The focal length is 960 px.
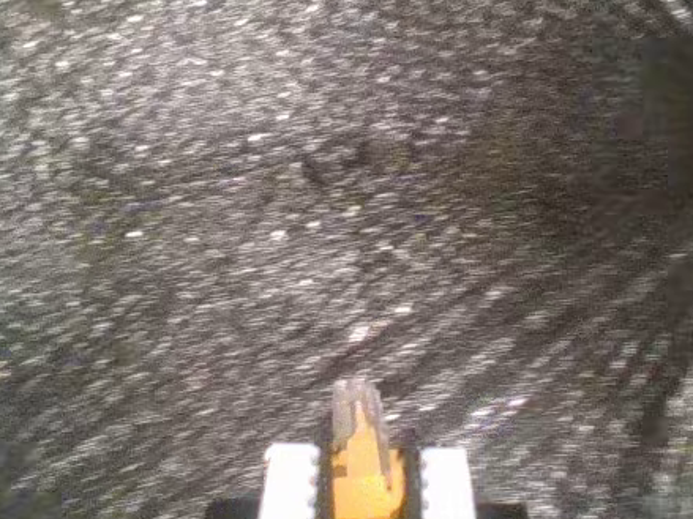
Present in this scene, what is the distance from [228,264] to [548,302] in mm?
118

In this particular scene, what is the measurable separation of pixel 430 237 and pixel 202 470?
115 millimetres

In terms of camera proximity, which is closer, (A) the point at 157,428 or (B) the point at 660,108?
(A) the point at 157,428

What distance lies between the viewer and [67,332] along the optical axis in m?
0.335

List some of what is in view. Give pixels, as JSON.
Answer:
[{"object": "small clear plug", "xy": [354, 404]}, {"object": "cable", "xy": [360, 511]}]

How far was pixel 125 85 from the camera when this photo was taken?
1.123 feet

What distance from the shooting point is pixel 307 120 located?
1.146 ft

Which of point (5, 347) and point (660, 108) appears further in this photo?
point (660, 108)

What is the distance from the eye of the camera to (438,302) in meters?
0.349

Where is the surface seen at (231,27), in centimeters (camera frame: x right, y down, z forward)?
(-4.1, -8.3, 34.8)

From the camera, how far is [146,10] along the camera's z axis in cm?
34.4

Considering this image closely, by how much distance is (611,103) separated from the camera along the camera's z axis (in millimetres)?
363

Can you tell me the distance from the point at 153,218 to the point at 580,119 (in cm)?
16.2

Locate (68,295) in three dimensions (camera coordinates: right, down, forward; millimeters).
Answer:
(-96, 13, 336)

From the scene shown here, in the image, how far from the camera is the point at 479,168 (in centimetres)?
35.5

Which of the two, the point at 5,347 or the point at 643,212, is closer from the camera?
the point at 5,347

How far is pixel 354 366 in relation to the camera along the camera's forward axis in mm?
344

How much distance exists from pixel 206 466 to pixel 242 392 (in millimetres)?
28
